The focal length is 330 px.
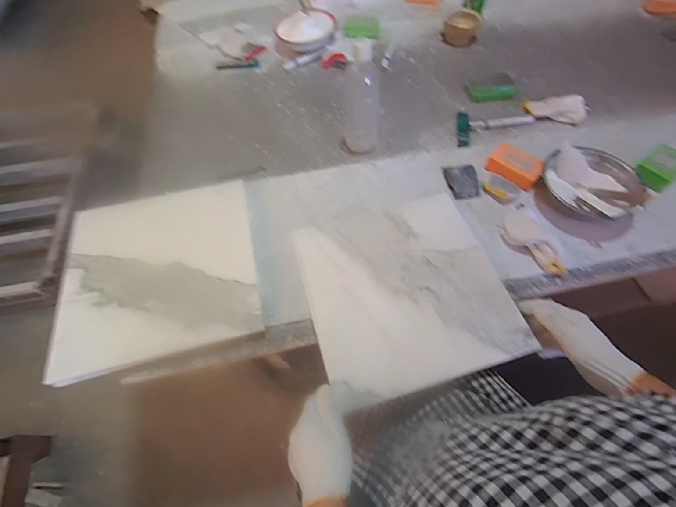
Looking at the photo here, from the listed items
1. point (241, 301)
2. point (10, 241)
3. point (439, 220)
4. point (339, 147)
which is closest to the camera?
point (241, 301)

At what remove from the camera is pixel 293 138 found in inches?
28.95

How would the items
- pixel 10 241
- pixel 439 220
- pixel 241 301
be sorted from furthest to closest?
1. pixel 10 241
2. pixel 439 220
3. pixel 241 301

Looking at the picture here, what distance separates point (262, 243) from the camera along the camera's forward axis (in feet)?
1.871

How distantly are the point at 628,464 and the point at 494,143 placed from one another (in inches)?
25.02

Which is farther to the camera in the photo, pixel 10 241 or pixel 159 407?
pixel 10 241

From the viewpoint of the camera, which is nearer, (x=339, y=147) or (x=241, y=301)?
(x=241, y=301)

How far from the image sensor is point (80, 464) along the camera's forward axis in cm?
109.2

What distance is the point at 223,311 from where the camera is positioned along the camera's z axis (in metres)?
0.492

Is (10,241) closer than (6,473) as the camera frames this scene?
No

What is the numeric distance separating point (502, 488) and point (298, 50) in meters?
0.980

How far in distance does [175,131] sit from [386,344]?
0.644m

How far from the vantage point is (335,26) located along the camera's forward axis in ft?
2.932

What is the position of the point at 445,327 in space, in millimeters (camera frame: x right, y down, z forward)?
(161, 111, 492)

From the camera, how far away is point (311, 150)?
0.716 meters

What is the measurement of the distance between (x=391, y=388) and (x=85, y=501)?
123.6 cm

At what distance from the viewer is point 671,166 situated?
0.607 meters

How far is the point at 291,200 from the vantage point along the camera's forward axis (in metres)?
0.612

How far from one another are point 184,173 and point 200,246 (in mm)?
216

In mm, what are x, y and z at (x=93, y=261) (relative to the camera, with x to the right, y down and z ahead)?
(-405, 13, 540)

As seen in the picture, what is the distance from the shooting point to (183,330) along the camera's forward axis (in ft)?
1.583

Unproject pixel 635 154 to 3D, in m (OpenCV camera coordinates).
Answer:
(0.603, -0.201, 0.664)

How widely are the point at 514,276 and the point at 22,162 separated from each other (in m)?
2.187
